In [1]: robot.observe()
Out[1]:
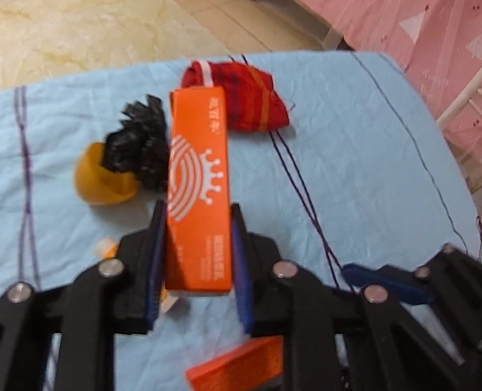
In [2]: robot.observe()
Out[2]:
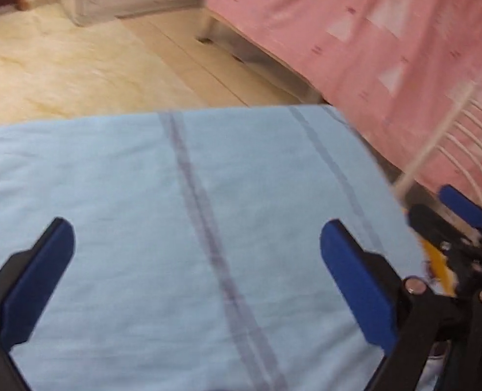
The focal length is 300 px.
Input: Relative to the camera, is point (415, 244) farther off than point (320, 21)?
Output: Nope
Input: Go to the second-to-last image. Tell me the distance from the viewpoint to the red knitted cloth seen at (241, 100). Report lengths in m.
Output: Looks like 0.229m.
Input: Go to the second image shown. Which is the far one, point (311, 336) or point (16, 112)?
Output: Point (16, 112) lies farther out.
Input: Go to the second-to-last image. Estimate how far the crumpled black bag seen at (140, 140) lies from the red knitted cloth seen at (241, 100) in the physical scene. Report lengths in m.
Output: 0.093m
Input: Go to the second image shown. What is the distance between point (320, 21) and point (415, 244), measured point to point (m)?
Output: Best guess: 1.296m.
